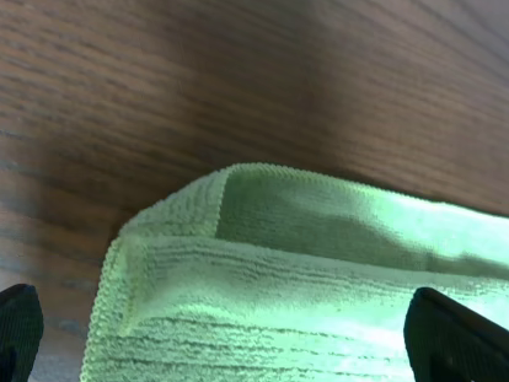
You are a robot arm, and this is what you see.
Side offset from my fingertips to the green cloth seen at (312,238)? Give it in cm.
4.2cm right
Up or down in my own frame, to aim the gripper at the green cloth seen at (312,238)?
down
